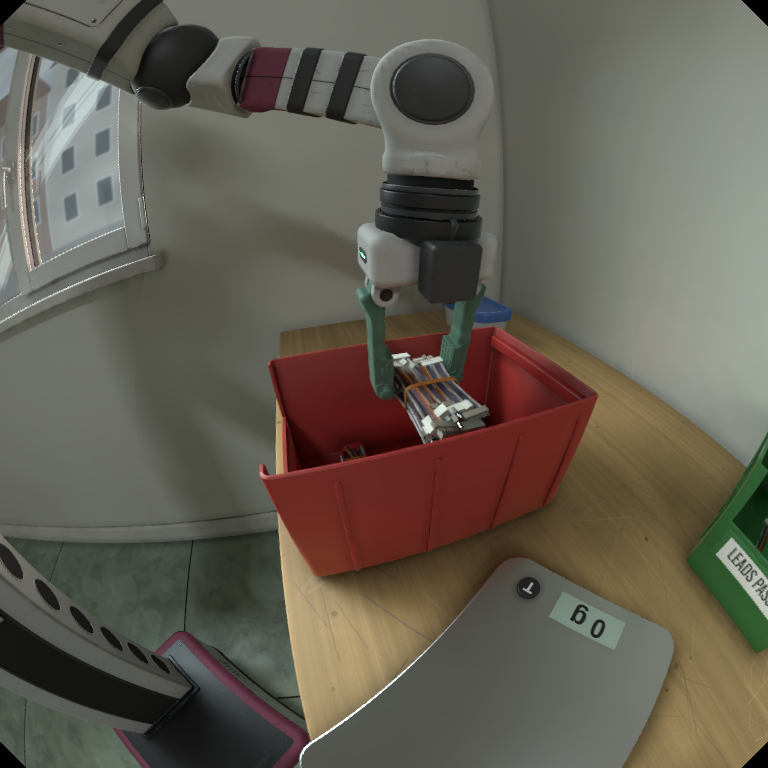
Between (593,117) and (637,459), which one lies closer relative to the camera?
(637,459)

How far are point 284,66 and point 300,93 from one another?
0.031m

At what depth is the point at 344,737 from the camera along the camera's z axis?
0.096 metres

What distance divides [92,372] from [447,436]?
93.9 cm

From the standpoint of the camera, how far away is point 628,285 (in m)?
0.432

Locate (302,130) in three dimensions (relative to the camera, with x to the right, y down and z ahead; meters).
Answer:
(-0.177, -0.551, 0.517)

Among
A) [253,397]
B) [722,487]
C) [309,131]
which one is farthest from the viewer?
[253,397]

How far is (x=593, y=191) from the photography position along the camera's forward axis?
1.434 feet

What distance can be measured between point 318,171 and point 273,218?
0.145m

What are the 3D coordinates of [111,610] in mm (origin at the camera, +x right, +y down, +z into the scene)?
(-987, 821, 622)

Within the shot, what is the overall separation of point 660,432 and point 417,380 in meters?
0.379

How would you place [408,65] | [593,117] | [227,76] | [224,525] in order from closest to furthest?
[408,65]
[227,76]
[593,117]
[224,525]

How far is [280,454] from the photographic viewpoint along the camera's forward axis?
34.5cm

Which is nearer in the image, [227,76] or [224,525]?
[227,76]

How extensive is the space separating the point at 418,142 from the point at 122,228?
2.699 ft

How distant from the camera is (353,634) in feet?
0.569

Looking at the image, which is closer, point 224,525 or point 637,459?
point 637,459

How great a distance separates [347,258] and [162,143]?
1.762ft

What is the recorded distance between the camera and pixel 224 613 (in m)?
0.732

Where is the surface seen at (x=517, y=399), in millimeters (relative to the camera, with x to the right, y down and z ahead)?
(136, 16, 302)

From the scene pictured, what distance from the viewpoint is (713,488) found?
0.720ft

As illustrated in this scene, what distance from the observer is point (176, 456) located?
2.642 ft

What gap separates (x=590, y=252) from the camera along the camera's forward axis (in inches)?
19.64
